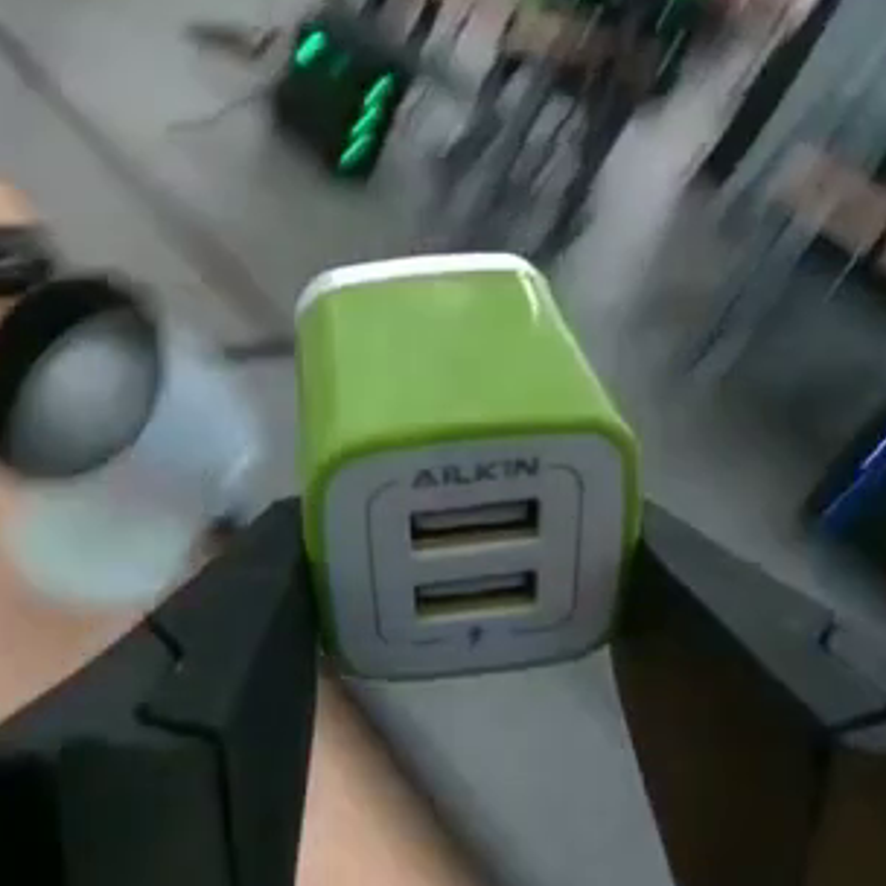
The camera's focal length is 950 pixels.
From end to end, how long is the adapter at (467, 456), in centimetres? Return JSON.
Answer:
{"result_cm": 4.8}
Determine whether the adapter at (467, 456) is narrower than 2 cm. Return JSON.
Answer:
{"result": false}
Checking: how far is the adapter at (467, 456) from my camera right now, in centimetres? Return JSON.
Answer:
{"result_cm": 8.7}
